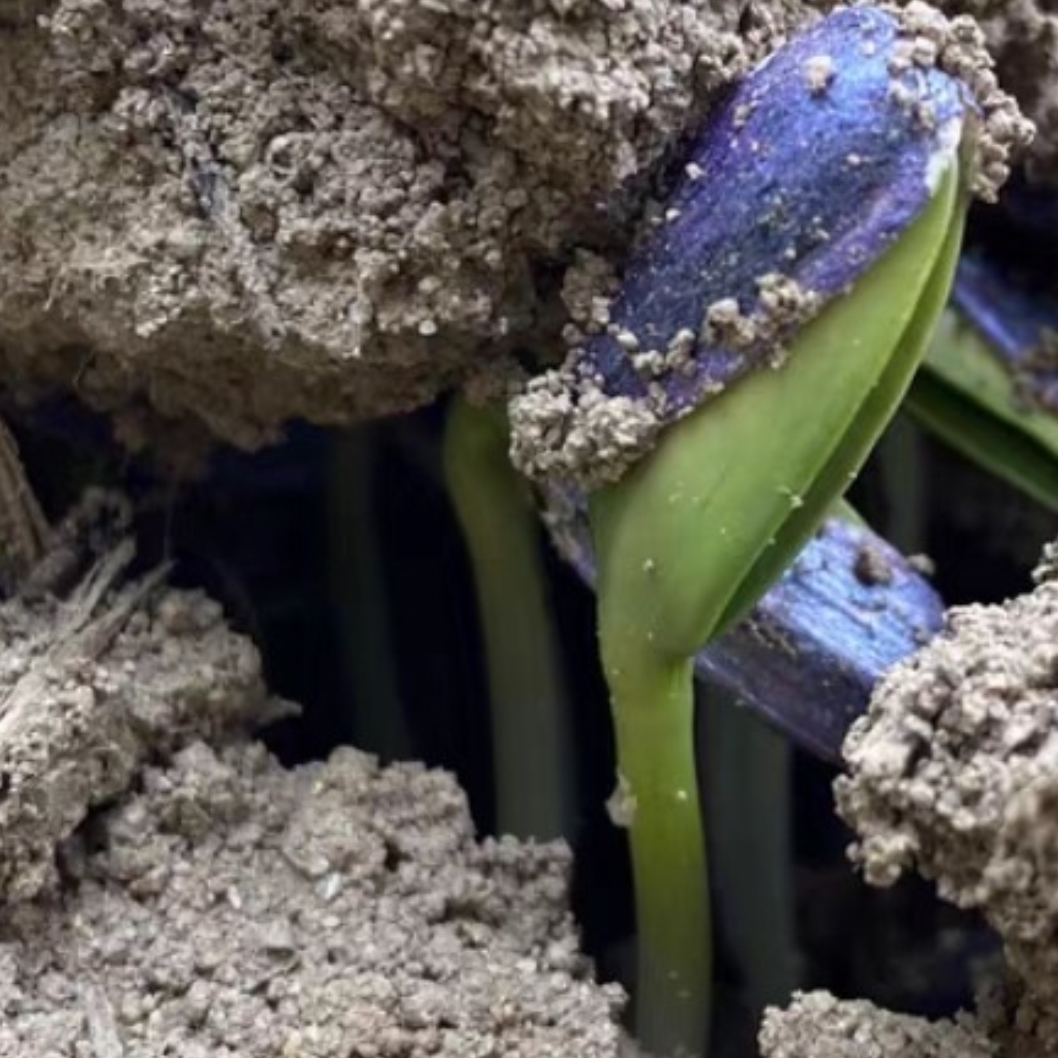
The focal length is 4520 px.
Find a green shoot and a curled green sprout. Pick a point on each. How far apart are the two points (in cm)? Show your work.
Green shoot: at (721, 571), depth ≈ 16.1 cm
Curled green sprout: at (757, 434), depth ≈ 15.9 cm
Gap in the image plane ≈ 0.5 cm
Depth gap = 16.1 − 15.9 = 0.2 cm
Straight-line distance = √(gap in the image plane² + depth gap²) = √(0.5² + 0.2²) = 0.5 cm
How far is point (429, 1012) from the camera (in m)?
0.173
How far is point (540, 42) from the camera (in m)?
0.161
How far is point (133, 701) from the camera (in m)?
0.179
